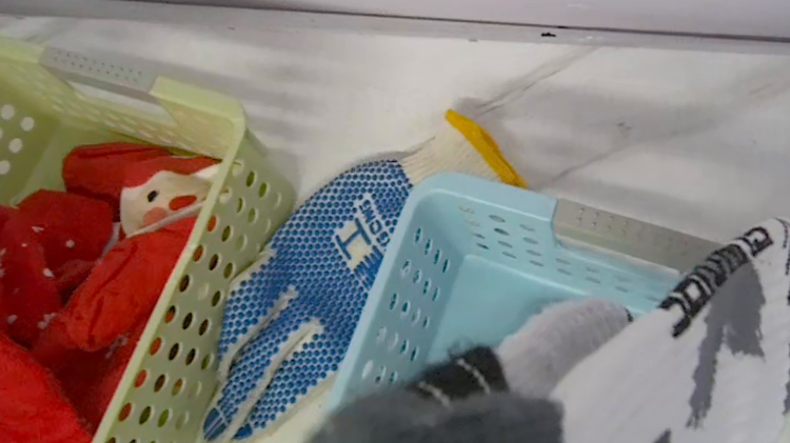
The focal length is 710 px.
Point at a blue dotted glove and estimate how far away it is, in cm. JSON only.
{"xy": [299, 298], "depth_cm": 39.3}
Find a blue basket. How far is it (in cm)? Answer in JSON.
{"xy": [481, 263], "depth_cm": 38.3}
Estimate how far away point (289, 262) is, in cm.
40.0
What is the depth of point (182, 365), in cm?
35.7
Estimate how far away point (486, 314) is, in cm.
37.5
